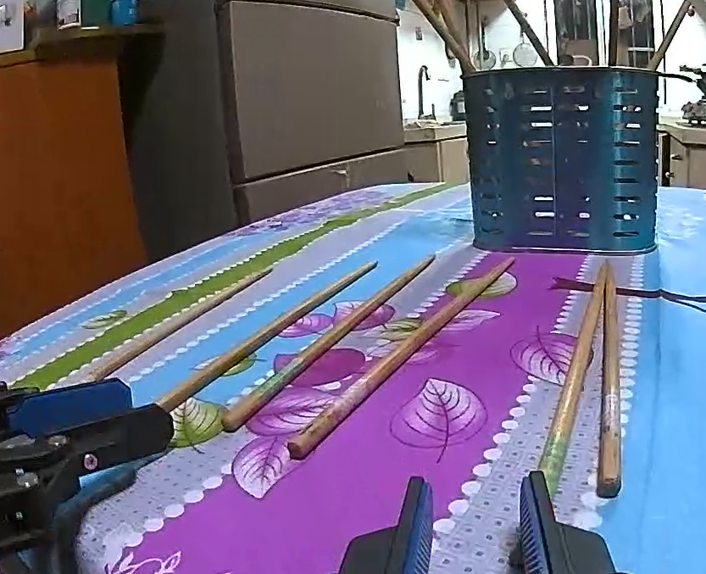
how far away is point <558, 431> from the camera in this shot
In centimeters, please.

Somewhere near 15.7 centimeters.

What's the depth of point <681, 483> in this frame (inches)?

Somewhere near 4.7 inches.

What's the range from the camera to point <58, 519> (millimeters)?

The camera is 155 millimeters from point <58, 519>.

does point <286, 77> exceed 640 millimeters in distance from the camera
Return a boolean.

true

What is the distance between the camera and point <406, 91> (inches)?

Roughly 102.4 inches.

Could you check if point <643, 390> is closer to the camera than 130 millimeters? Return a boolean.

false

